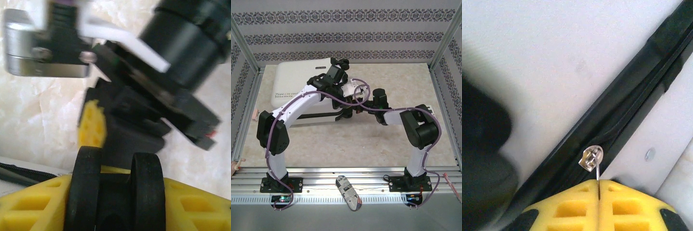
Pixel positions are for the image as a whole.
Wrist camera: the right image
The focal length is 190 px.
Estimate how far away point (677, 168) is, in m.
0.186
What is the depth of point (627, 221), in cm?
5.8
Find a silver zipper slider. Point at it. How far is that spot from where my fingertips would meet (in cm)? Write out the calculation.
Where the fingertips would meet: pixel (598, 189), depth: about 9.3 cm
Silver zipper slider: pixel (592, 158), depth: about 9.2 cm
Forward = object depth - fingertip depth = 9.2 - 9.3 = -0.1 cm
Right of the fingertips: about -0.3 cm
Down from the fingertips: about -1.6 cm
Distance = sqrt(forward^2 + right^2 + down^2) = sqrt((-0.1)^2 + (-0.3)^2 + (-1.6)^2) = 1.6 cm
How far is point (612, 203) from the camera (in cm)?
6.9
